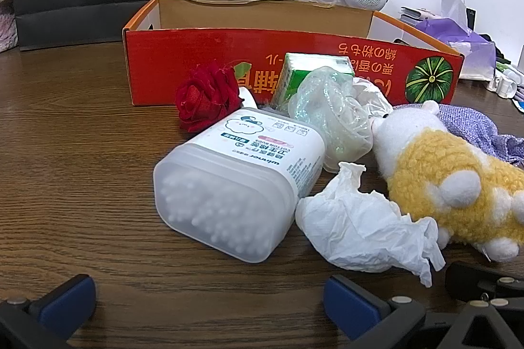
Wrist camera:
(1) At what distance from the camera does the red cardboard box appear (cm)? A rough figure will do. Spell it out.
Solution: Twenty-seven centimetres
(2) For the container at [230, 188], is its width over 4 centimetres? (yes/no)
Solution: Yes
